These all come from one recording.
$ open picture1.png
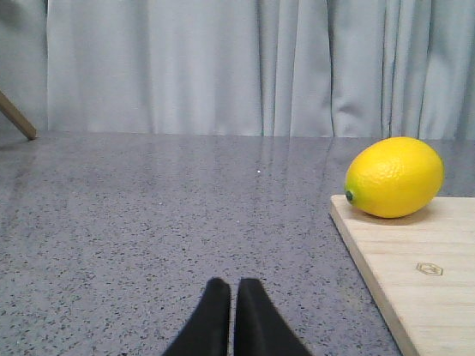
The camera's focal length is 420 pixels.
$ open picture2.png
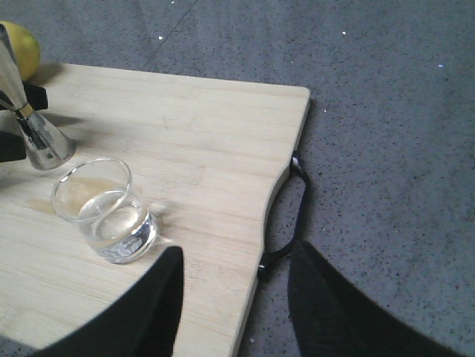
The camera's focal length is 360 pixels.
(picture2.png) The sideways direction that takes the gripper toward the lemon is left.
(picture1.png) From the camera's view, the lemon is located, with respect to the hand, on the right.
